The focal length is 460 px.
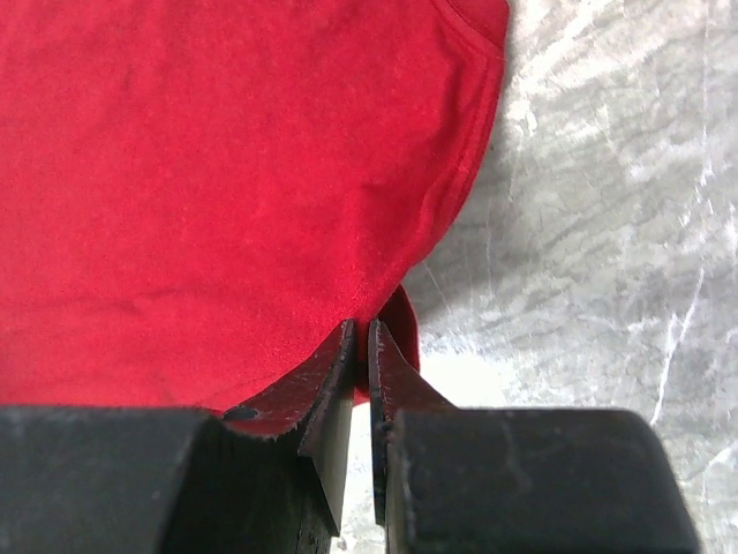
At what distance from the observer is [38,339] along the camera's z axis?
333mm

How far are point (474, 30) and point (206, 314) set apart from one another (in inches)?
8.52

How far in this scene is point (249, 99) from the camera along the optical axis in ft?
0.849

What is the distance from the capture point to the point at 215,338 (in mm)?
279

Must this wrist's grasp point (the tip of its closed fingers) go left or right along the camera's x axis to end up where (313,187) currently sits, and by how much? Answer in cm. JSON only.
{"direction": "left", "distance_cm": 3.1}

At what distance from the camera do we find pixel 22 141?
0.318 m

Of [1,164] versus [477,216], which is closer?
[477,216]

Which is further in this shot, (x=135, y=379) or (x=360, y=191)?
(x=135, y=379)

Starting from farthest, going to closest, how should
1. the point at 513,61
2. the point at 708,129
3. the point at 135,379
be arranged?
the point at 135,379, the point at 513,61, the point at 708,129

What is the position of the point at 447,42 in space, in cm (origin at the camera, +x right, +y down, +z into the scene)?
(3.4, -11.3, 21.9)

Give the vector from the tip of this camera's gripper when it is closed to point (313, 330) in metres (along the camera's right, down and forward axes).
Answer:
(-0.031, 0.013, 0.106)

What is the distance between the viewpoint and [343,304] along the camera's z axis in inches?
9.67

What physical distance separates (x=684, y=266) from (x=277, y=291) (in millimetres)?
205

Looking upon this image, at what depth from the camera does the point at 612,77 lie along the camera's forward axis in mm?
200

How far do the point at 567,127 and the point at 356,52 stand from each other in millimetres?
113

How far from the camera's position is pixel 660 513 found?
0.030m

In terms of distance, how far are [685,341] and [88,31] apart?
383 millimetres

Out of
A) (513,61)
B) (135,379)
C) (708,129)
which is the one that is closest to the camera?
(708,129)

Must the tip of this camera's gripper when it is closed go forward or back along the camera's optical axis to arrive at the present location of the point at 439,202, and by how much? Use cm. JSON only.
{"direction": "forward", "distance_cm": 7.2}

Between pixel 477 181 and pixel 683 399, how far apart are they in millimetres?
138

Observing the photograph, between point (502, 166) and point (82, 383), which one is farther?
point (82, 383)

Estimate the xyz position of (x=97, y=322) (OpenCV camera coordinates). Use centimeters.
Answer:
(-19.5, 3.3, 31.3)

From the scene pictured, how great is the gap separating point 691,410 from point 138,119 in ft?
1.133

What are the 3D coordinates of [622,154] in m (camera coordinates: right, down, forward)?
(0.109, -0.054, 0.202)

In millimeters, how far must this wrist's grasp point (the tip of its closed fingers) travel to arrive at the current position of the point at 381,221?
90

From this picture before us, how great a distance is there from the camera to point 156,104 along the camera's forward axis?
28.1 cm

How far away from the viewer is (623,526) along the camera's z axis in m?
0.029
